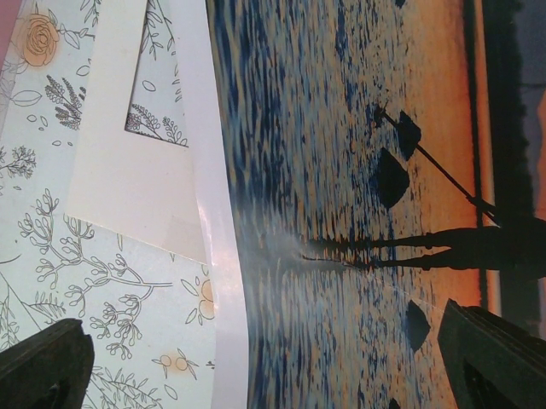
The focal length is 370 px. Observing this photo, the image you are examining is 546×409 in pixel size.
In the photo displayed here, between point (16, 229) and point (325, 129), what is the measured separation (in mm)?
181

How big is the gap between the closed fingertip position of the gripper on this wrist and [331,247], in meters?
0.066

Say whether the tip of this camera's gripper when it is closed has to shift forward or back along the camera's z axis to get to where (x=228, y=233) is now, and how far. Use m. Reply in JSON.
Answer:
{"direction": "forward", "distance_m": 0.070}

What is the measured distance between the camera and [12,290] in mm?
207

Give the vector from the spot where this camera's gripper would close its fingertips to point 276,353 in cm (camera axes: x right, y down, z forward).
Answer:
(0.4, 3.2, 6.9)

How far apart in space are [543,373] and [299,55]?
0.128m

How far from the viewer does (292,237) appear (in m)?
0.157

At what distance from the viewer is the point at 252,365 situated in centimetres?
16.8

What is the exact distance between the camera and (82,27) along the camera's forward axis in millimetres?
177

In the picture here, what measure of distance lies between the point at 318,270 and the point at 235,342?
54mm

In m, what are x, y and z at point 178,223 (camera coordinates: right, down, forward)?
(-0.045, 0.009, 0.172)

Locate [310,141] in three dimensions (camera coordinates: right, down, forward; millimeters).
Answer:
(15, -26, 150)

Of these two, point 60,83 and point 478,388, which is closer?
point 478,388

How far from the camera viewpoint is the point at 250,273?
164 millimetres

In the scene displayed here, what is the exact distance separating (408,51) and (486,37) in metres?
0.026

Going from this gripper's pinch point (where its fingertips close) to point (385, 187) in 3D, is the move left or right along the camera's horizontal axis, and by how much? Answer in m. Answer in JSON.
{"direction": "right", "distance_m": 0.046}

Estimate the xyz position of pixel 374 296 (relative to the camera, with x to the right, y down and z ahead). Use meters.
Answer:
(0.041, 0.038, 0.150)

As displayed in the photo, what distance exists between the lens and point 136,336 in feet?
0.608

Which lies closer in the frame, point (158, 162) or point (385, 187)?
point (385, 187)

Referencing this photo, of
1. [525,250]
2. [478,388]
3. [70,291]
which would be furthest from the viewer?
[70,291]

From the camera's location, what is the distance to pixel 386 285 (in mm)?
148

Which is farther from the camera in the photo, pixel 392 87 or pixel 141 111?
pixel 141 111

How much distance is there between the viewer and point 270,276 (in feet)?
0.531

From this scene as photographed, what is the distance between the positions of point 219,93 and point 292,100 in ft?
0.108

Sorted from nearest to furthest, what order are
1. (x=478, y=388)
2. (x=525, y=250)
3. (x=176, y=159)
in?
(x=478, y=388) → (x=525, y=250) → (x=176, y=159)

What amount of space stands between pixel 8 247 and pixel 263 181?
0.528 ft

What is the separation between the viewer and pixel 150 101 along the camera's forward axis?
0.558 feet
